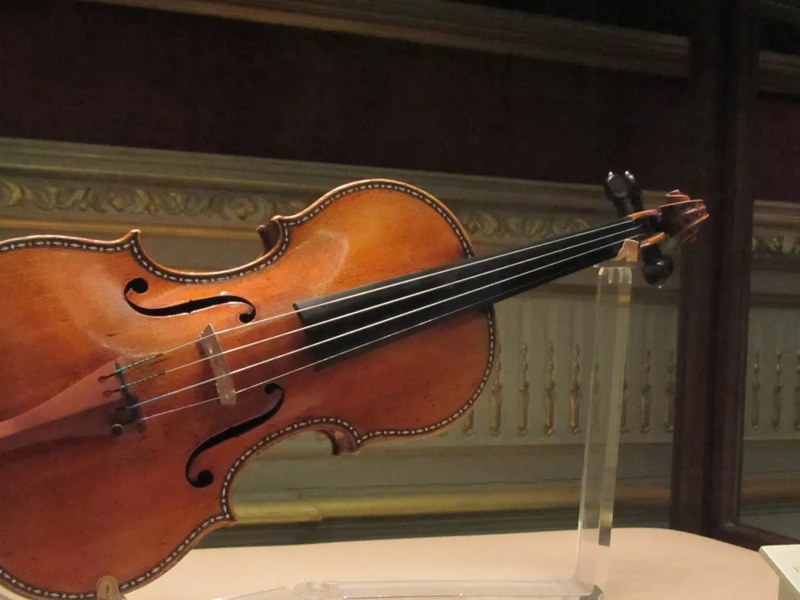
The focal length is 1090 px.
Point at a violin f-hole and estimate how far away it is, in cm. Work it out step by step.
Position in the image: (186, 306)
Edge pixels: (125, 296), (254, 310)
Span in the image = √((254 − 125)² + (310 − 296)²) = 130 px
True span ≈ 6.7 cm
Distance = focal length × true span / span in the image = 1090 × 6.7 / 130 = 56.2 cm
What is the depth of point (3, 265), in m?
0.534
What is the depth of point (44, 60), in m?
0.831
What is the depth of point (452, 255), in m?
0.630
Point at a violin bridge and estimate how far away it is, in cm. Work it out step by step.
Position in the image: (218, 366)
Edge pixels: (206, 327), (230, 406)
Span in the image = √((230 − 206)² + (406 − 327)²) = 83 px
True span ≈ 4.2 cm
Distance = focal length × true span / span in the image = 1090 × 4.2 / 83 = 55.2 cm
